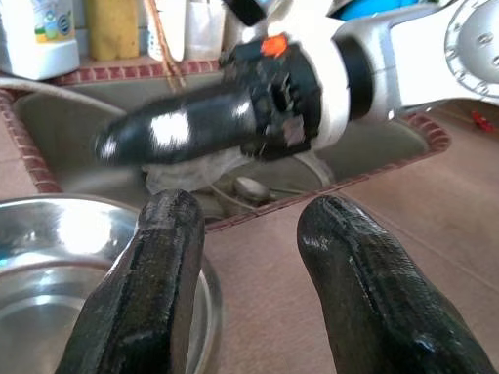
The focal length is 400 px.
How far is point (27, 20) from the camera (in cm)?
39.7
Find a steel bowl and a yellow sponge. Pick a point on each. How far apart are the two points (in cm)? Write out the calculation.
Steel bowl: at (2, 273), depth ≈ 17.8 cm
Yellow sponge: at (110, 5), depth ≈ 49.9 cm
Difference in the image plane ≈ 26.8 cm
Depth difference = 49.9 - 17.8 = 32.1 cm
Straight-line distance = √(difference in the image plane² + depth difference²) = √(26.8² + 32.1²) = 41.8 cm
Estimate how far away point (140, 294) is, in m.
0.06
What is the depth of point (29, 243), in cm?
18.4
